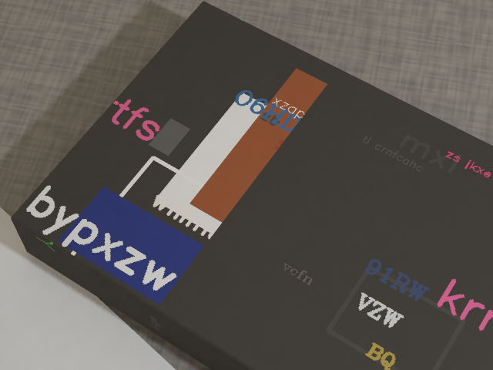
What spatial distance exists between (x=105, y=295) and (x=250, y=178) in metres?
0.08

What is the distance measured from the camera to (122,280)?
0.40 metres

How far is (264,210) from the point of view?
1.356ft

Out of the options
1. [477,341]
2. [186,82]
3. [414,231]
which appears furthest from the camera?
[186,82]

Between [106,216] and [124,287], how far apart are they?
0.04 m

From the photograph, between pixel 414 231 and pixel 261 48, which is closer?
pixel 414 231

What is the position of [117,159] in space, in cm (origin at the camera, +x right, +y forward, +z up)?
(-5.8, 42.8, 1.2)

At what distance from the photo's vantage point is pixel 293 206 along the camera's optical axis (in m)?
0.41

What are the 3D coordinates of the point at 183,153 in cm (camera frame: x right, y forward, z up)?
(-2.8, 42.9, 1.4)

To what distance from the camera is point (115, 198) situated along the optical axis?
41.8 cm

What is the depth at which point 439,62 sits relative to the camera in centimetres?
49.5

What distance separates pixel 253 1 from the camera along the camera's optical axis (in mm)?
519

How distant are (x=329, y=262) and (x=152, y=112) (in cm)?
11.0

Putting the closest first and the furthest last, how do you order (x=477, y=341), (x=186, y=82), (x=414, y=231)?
(x=477, y=341) → (x=414, y=231) → (x=186, y=82)

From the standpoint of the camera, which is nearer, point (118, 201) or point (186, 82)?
point (118, 201)

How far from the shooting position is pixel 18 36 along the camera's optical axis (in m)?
0.51

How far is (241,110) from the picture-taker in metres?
0.44

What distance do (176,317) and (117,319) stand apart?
0.154ft

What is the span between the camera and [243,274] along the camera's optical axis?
0.40 metres

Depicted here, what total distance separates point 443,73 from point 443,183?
93 millimetres

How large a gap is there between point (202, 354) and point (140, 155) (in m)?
0.09

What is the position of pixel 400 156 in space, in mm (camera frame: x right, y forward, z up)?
(69, 426, 13)

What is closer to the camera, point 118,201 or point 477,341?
point 477,341
